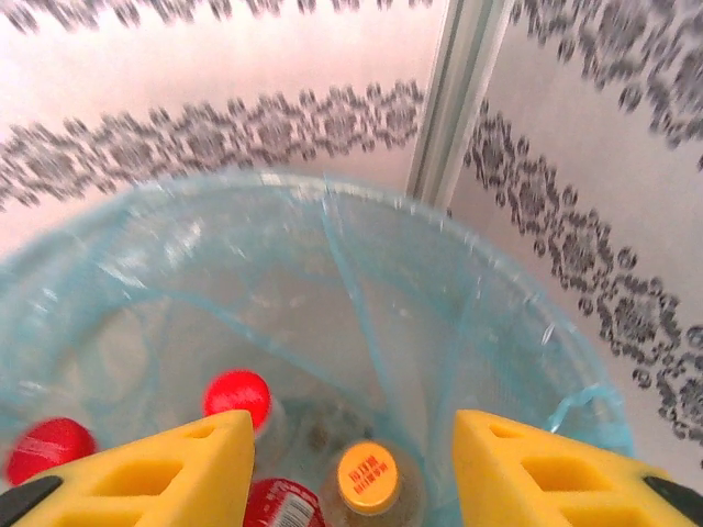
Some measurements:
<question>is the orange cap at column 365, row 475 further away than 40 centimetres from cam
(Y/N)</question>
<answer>N.</answer>
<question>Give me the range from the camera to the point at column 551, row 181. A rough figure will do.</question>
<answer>13 inches.</answer>
